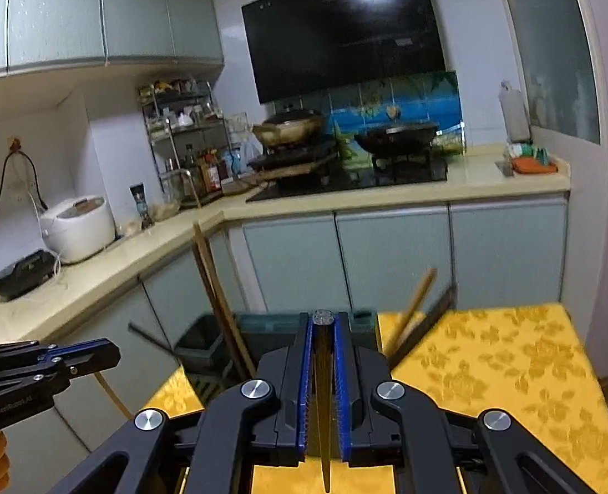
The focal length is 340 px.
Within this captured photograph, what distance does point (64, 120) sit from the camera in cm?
115.8

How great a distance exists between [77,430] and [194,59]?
1.547 metres

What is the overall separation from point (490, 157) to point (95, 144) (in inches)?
62.88

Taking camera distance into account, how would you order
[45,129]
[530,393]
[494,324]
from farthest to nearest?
[45,129] > [494,324] > [530,393]

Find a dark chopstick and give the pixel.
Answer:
(324, 411)

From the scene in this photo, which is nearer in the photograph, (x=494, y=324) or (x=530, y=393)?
(x=530, y=393)

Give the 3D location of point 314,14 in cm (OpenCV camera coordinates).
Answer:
(3.1, -100.2, 122.9)

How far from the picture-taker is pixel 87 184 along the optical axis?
1229mm

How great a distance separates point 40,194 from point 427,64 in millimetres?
1698

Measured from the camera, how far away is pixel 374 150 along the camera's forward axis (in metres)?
1.153

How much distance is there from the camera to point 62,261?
1.033 m

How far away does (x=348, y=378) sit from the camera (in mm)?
84

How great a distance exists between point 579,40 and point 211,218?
1263mm

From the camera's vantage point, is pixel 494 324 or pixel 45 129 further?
pixel 45 129

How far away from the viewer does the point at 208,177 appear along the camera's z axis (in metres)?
1.540

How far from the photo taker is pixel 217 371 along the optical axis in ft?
1.103

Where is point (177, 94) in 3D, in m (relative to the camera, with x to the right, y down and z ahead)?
(-0.597, -0.707, 1.407)

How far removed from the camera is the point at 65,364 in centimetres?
16.9
